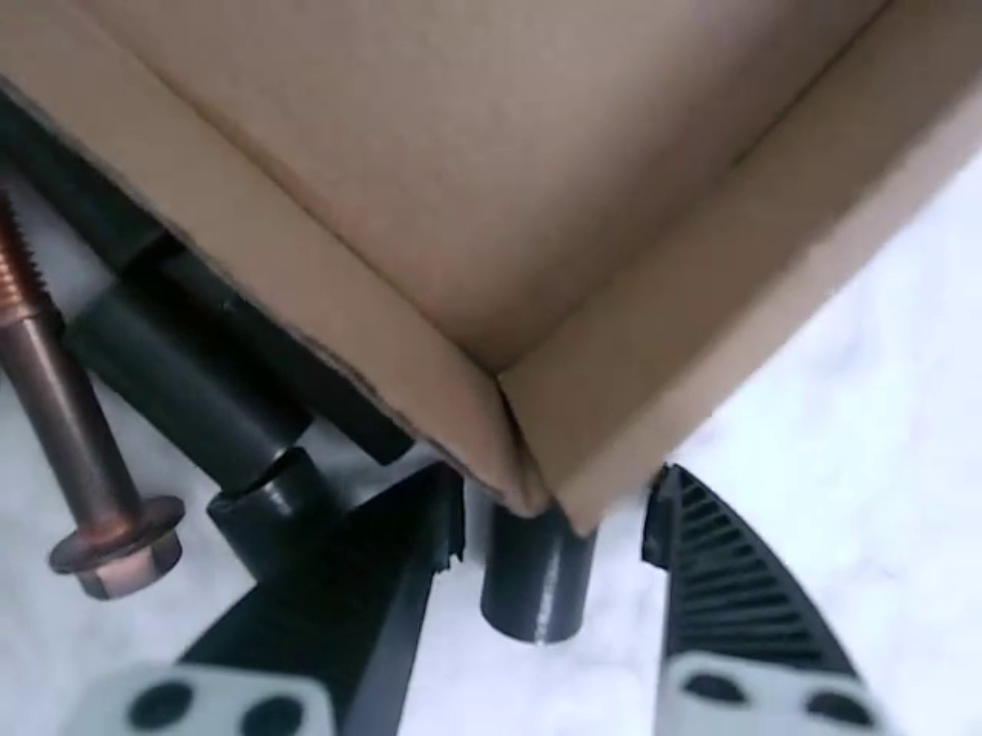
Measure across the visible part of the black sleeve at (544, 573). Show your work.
Physical size ≈ 1.7 cm
Opposite edges: (487, 567), (588, 579)
Apparent size = √((588 - 487)² + (579 - 567)²) = 102 px
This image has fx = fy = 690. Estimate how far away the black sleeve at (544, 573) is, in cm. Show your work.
Distance from the camera = focal length · physical size / apparent size = 690 · 1.7 / 102 = 11.5 cm
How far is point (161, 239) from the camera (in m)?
0.106
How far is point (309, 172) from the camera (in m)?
0.112
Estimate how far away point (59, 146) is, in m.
0.101
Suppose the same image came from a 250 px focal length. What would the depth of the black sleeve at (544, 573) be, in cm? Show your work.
Distance from the camera = focal length · physical size / apparent size = 250 · 1.7 / 102 = 4.2 cm
